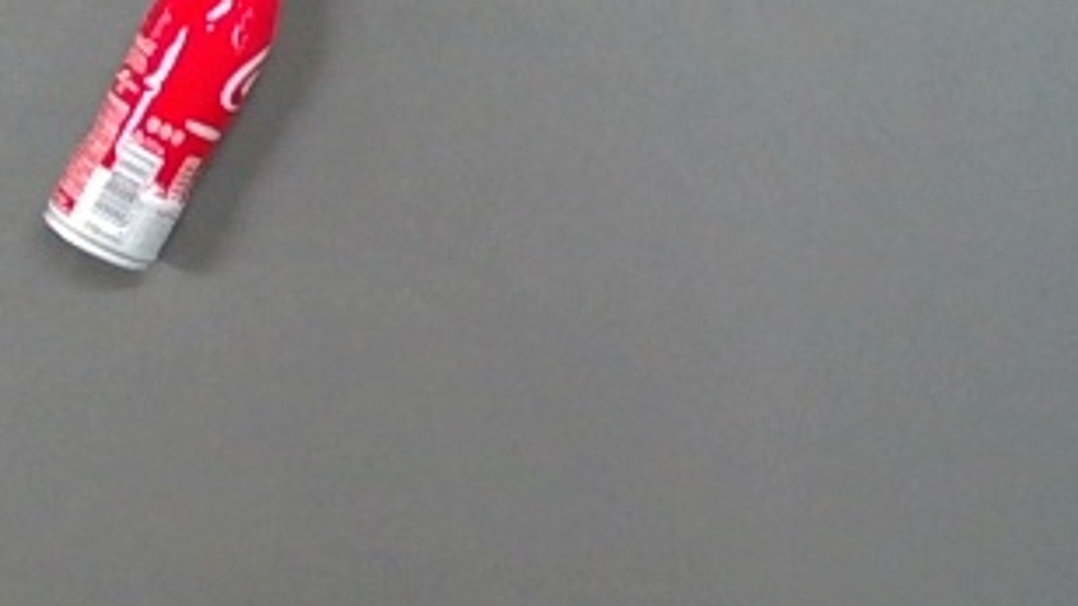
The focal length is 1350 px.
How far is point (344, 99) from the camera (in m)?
0.619
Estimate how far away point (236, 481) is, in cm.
65.4
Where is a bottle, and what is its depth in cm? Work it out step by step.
Location: (187, 57)
Opposite edges: (142, 28), (250, 86)
Size in the image = √((250 − 142)² + (86 − 28)²) = 123 px
Real size ≈ 5.1 cm
Distance from the camera = focal length × real size ÷ size in the image = 1350 × 5.1 ÷ 123 = 56.0 cm
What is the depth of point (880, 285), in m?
0.632
